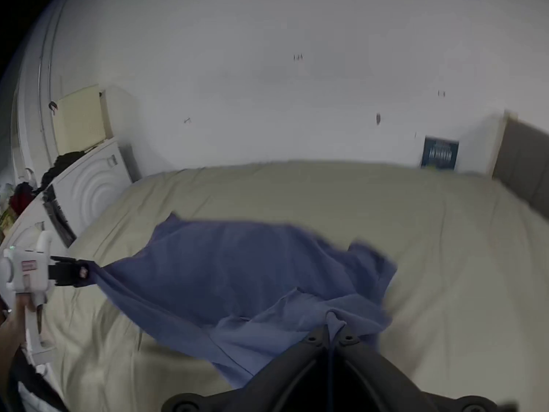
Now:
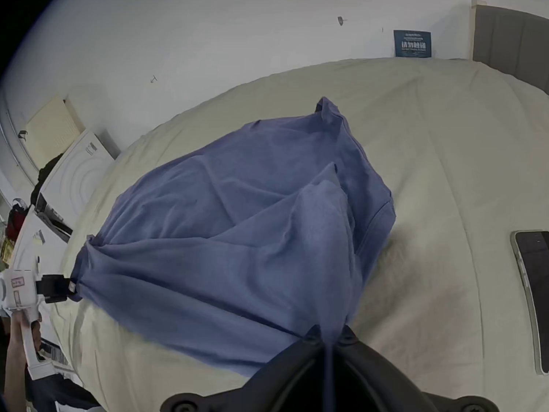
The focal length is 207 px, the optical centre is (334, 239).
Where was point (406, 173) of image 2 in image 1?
[415, 363]
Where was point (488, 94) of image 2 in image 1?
[504, 242]
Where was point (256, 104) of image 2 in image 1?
[285, 211]
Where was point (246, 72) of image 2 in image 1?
[277, 147]
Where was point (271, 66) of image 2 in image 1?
[302, 148]
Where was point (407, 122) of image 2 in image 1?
[426, 296]
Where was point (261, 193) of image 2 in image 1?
hidden
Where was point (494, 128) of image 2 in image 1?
[500, 298]
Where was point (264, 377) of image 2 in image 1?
on the gripper
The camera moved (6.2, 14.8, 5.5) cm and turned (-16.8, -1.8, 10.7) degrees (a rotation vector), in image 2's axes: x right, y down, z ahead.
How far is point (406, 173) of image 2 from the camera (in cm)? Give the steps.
Same point in image 1: (415, 363)
Lens distortion: too large to triangulate
Depth ≈ 22.0 cm
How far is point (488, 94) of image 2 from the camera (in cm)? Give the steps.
Same point in image 1: (504, 242)
Lens distortion: too large to triangulate
Depth ≈ 31.1 cm
